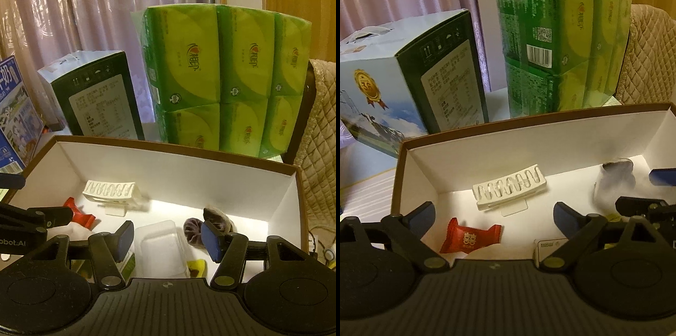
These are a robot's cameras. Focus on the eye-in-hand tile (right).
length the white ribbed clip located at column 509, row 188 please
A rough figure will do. 8 cm.
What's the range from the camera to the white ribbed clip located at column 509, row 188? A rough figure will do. 23 cm.
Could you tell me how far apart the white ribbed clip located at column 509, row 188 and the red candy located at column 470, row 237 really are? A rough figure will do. 7 cm.
